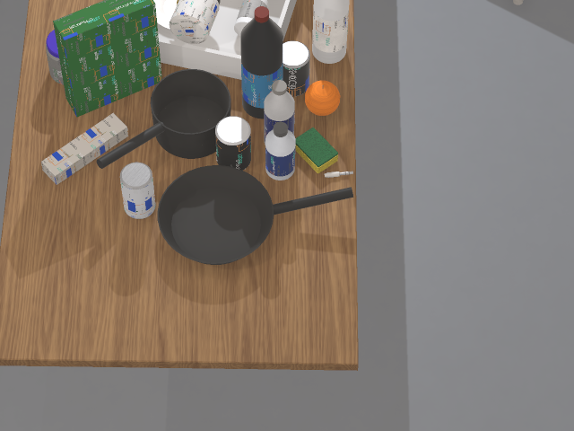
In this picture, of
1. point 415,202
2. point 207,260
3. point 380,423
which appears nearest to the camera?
point 207,260

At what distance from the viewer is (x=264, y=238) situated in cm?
351.1

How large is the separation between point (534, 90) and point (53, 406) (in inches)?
60.81

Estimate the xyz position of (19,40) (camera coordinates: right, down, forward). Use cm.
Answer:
(-73.2, -47.7, 469.8)

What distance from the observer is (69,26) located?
3.51m

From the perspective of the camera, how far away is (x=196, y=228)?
11.706 ft

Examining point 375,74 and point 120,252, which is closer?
point 120,252

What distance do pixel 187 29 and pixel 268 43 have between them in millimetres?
282

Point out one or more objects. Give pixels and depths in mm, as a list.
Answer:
- bottle [280,152]: 3550 mm
- pan [223,213]: 3588 mm

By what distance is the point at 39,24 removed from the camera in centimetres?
385.4

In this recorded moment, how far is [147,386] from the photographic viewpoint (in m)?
4.14

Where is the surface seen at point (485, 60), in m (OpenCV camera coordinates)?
(0.540, -0.421, 4.676)

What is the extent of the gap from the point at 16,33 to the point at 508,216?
1435 mm

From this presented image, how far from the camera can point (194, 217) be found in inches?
141.02

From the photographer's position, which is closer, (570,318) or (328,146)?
(328,146)

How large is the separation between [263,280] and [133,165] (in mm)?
354

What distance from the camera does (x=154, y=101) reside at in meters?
3.67

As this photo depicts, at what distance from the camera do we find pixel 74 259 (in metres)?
3.53
